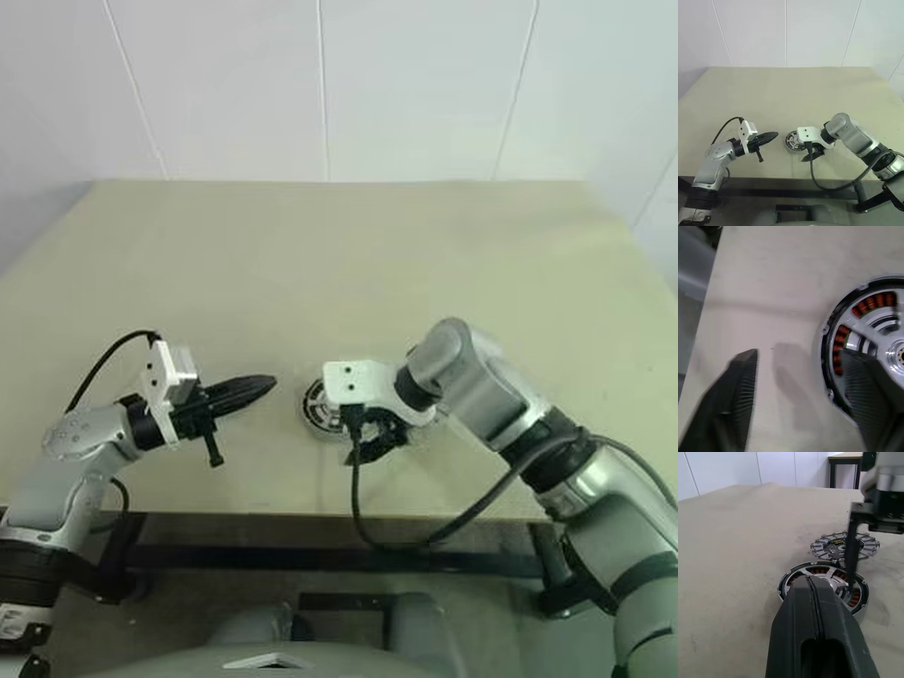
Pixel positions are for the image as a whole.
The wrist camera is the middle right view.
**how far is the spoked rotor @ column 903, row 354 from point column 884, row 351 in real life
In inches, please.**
0.4

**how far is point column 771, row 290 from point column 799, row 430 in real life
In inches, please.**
4.0

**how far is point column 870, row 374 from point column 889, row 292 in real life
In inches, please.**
3.0

